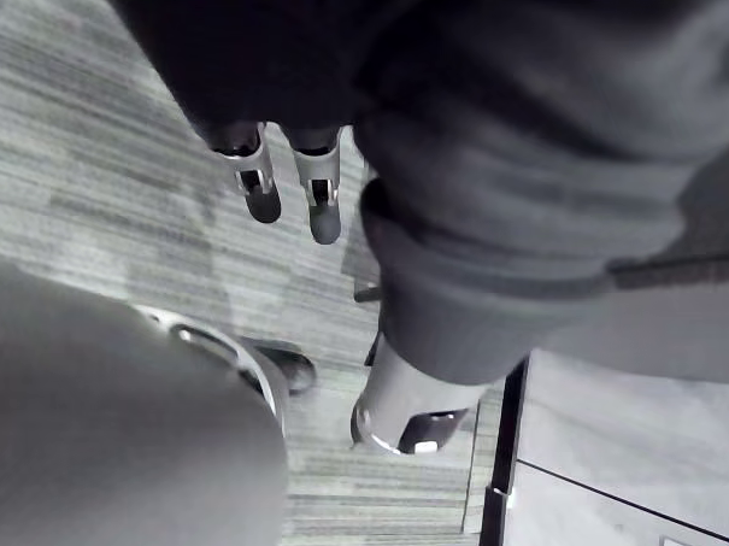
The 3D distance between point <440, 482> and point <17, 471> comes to 76 cm.
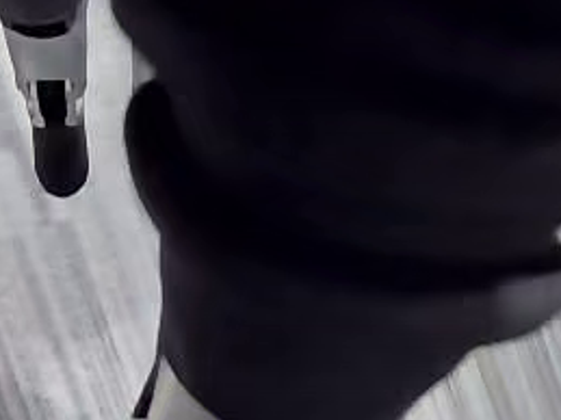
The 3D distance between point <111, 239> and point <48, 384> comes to 14 cm.
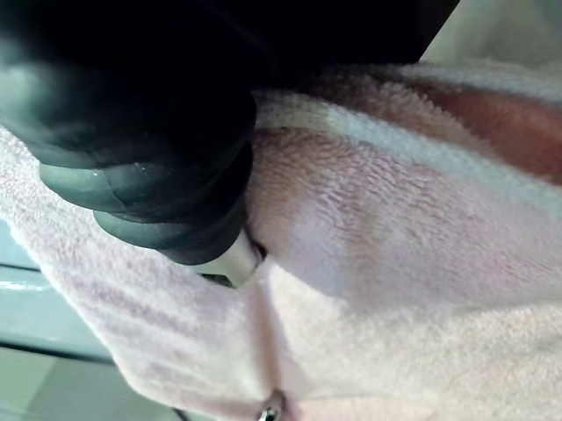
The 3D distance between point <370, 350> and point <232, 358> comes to 8 cm.
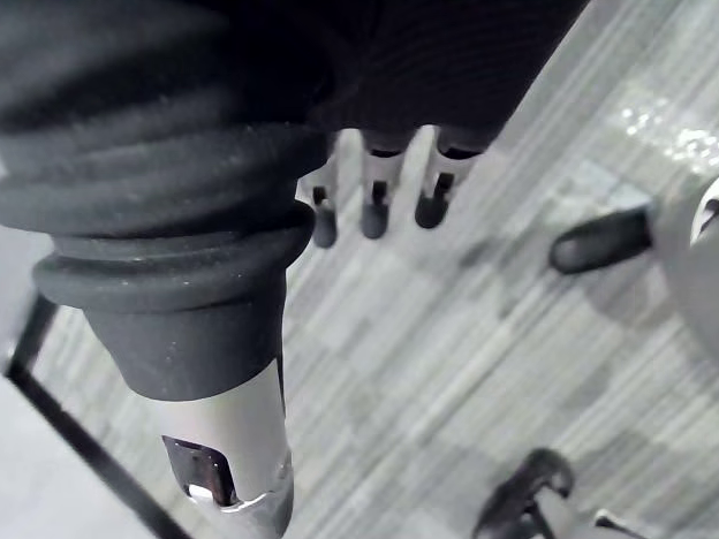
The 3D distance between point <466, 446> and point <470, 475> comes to 5 cm.
